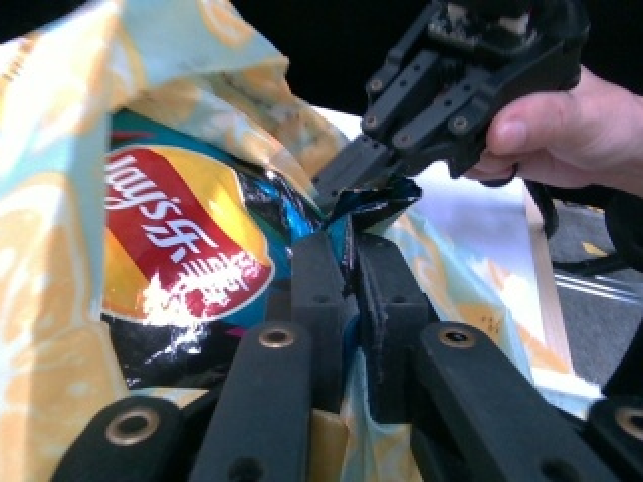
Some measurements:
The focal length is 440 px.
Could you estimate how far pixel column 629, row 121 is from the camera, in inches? Somewhere near 8.4in.
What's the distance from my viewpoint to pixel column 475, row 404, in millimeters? Around 59mm.
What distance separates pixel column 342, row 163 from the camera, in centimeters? 18.9cm.
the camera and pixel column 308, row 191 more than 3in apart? Yes
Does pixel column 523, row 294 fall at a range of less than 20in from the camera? Yes
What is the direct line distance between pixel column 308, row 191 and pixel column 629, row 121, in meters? Best guess: 0.161m.
